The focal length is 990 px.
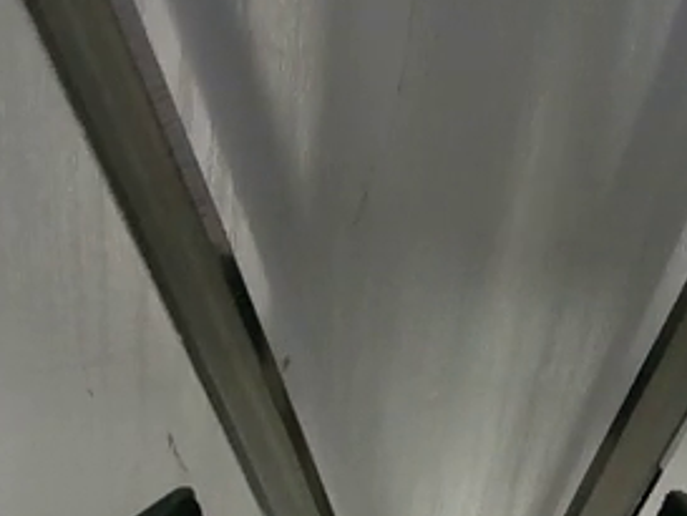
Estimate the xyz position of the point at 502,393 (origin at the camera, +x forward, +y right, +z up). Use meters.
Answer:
(0.152, 0.025, -0.021)

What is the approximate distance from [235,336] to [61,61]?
0.04 m

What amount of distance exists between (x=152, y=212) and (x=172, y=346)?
0.02m

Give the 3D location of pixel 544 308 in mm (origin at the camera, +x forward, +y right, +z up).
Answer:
(143, 30, -7)

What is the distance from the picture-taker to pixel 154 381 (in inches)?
6.39

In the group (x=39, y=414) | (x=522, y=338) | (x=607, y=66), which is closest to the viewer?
(x=607, y=66)

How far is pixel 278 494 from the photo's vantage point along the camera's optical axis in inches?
6.64

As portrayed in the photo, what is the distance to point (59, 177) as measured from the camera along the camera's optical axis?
0.15m

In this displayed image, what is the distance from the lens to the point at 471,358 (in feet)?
0.49

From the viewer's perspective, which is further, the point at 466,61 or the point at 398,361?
the point at 398,361

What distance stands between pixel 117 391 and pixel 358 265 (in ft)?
0.16

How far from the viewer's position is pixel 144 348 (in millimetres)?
159

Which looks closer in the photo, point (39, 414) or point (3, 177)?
point (3, 177)

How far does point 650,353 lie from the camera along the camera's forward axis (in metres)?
0.14

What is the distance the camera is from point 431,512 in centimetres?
16.6

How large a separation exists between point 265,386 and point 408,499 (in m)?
0.03

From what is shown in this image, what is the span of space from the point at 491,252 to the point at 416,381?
2.6cm

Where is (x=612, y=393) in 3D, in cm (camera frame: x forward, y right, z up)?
(14.8, 4.1, -2.1)

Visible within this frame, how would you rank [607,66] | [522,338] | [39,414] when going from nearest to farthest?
[607,66] < [522,338] < [39,414]

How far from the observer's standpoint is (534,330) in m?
0.14

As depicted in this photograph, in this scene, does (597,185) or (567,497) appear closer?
(597,185)

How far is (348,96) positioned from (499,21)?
2.2 cm

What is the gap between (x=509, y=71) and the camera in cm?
12.8
